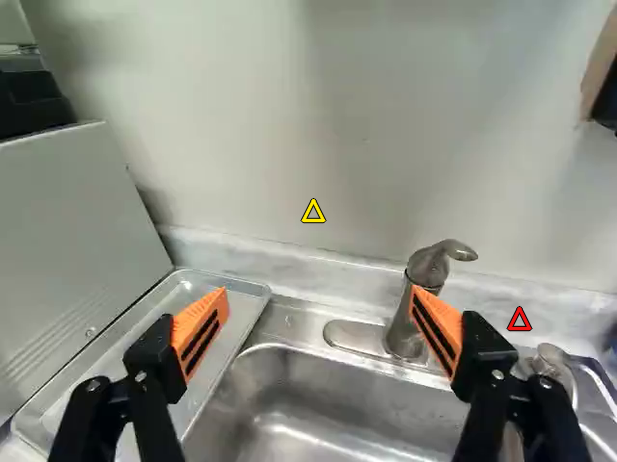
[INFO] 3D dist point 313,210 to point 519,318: 391 millimeters
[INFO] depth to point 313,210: 405 millimeters
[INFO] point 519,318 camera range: 377 millimeters
